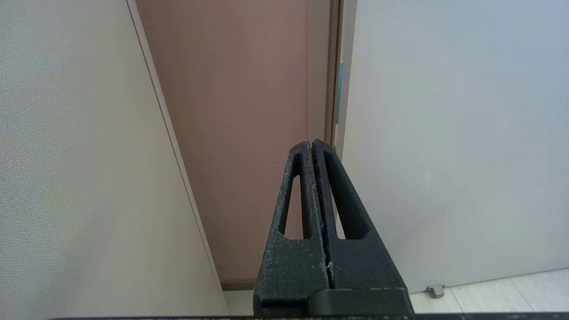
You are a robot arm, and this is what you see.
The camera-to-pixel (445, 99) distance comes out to 19 in.
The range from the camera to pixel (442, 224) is 26 in.
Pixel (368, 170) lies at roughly 22 in from the camera.
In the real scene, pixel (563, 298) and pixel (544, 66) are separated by 29 in, point to point.
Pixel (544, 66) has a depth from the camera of 18 in.
